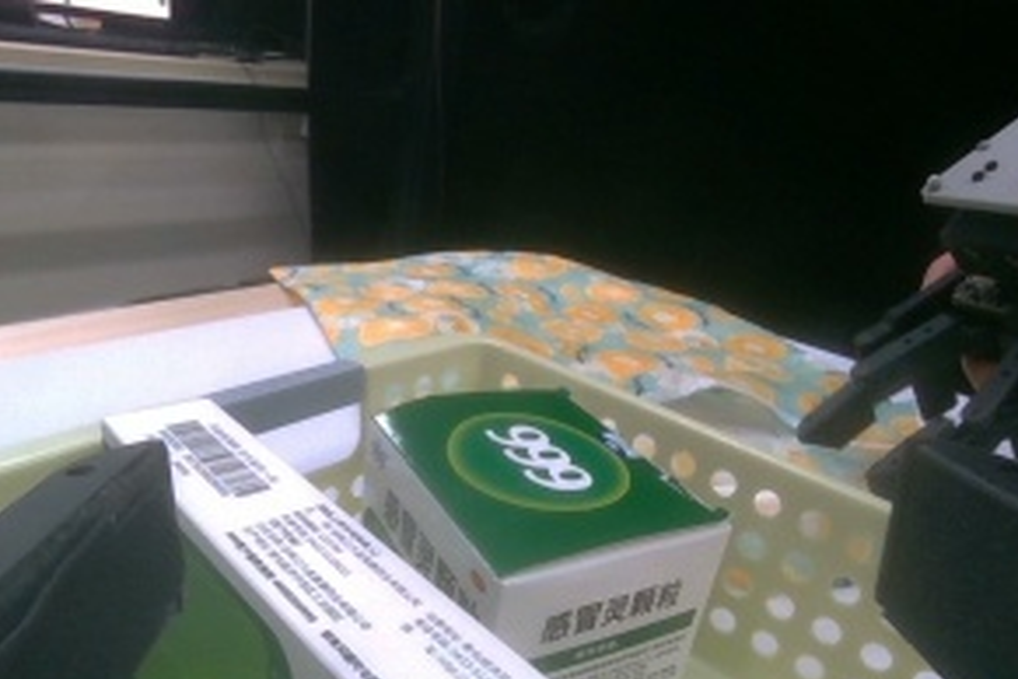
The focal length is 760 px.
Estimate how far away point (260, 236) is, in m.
1.816
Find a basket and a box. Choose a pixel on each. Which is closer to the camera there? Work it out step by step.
Basket: at (795, 656), depth ≈ 24.5 cm
Box: at (550, 530), depth ≈ 19.4 cm
Comparison: 19.4 < 24.5
Closer: box
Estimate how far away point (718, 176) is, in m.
1.033
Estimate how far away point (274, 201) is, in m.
1.802
